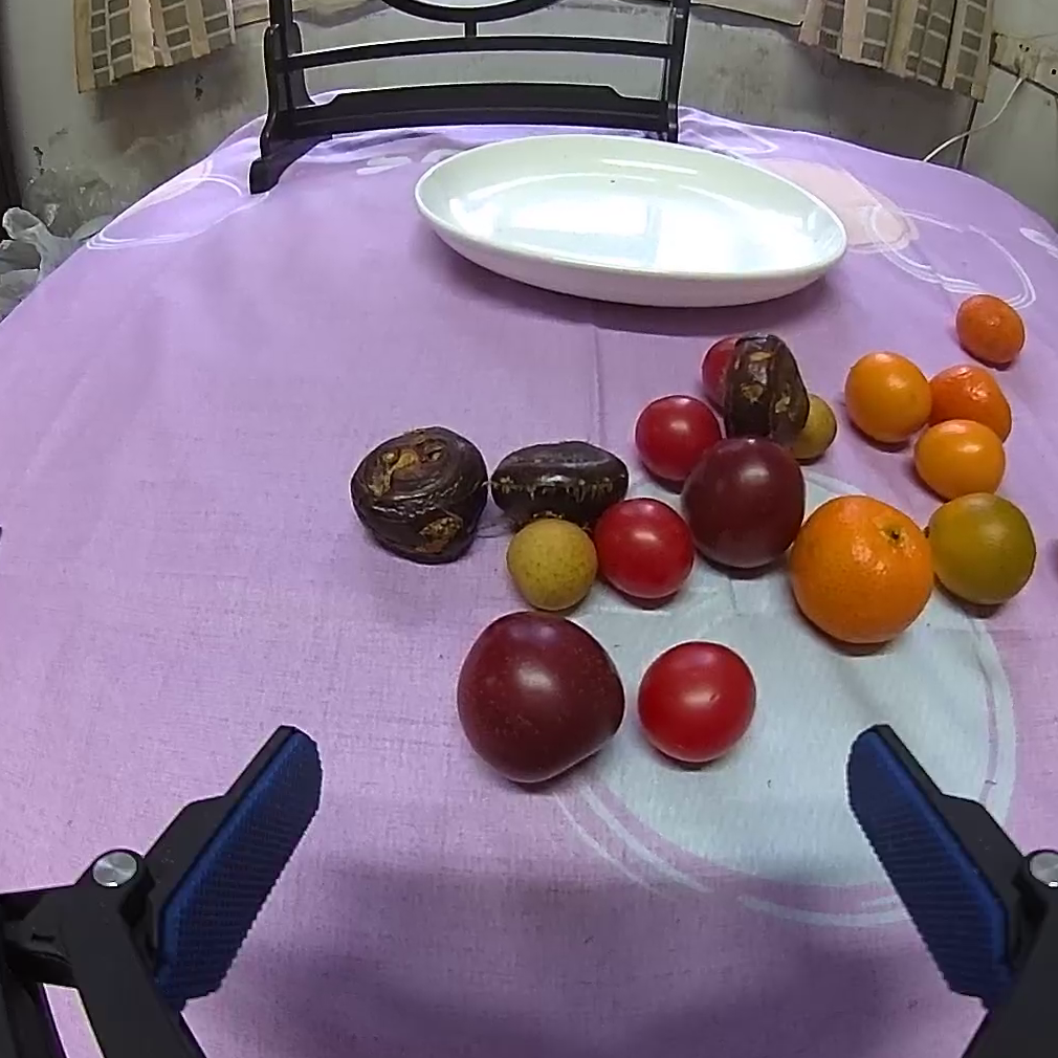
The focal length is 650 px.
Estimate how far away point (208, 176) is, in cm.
42.6
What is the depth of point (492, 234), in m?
0.341
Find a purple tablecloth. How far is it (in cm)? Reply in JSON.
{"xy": [174, 390], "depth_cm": 24.5}
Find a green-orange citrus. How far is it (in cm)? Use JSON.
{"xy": [981, 549], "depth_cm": 18.3}
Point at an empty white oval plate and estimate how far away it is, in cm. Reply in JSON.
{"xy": [630, 222], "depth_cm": 36.5}
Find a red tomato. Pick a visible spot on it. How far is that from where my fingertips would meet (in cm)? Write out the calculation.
Where the fingertips would meet: at (581, 722), depth ≈ 13.1 cm
Red tomato: at (695, 701), depth ≈ 15.0 cm
Forward = object depth − fingertip depth = 15.0 − 13.1 = 1.9 cm
Right of the fingertips ≈ 2.7 cm
Down from the fingertips ≈ 0.0 cm
Total distance = √(forward² + right² + down²) = √(1.9² + 2.7² + 0.0²) = 3.3 cm
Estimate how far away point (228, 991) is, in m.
0.112
